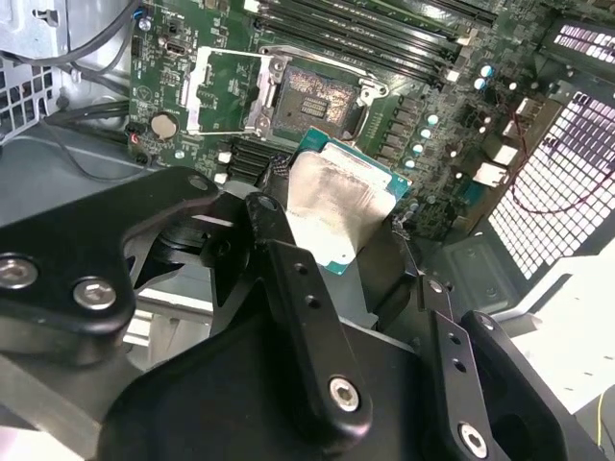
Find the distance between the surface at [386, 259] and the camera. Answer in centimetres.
13.2
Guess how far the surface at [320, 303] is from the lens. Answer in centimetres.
7.8
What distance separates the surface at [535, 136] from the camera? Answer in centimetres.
28.1
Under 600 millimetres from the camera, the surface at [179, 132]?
Yes
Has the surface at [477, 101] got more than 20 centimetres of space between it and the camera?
Yes
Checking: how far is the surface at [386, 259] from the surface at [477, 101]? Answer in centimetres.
22.5
